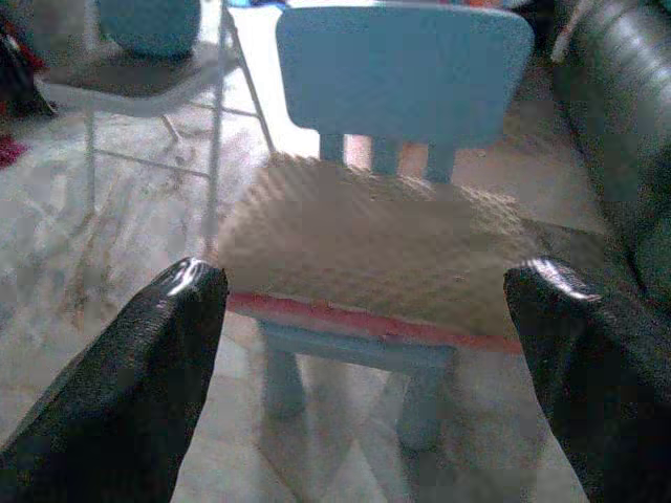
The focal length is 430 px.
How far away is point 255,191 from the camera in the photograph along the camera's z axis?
67.8 cm

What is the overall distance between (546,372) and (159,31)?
3.860 feet

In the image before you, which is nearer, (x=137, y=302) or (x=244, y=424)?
(x=137, y=302)

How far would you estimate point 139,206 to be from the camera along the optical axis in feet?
4.233

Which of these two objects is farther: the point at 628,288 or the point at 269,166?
the point at 628,288

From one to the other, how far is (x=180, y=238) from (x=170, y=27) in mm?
533

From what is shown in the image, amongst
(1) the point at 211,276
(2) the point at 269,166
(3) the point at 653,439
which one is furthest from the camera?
(2) the point at 269,166

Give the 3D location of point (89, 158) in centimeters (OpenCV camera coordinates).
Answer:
(-71.1, -25.7, 122.6)

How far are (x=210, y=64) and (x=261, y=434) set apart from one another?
2.771 ft

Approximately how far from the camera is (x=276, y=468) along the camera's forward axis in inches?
31.34

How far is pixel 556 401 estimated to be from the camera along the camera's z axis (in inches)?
3.23

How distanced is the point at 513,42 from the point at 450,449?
71.1cm

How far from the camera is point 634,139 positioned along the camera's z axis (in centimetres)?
93.6

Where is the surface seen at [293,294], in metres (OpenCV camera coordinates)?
(-0.056, 0.063, 0.566)

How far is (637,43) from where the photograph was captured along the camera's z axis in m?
1.035

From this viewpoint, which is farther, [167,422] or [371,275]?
[371,275]

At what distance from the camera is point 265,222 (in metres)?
0.617

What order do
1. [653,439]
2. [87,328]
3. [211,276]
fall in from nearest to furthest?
[653,439]
[211,276]
[87,328]

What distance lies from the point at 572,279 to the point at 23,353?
1.182 metres

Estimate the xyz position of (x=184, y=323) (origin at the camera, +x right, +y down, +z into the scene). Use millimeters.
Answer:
(-28, 14, 78)

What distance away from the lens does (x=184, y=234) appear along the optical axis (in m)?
1.202

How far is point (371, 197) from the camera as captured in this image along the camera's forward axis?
0.650m

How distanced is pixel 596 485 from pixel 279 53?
0.674m
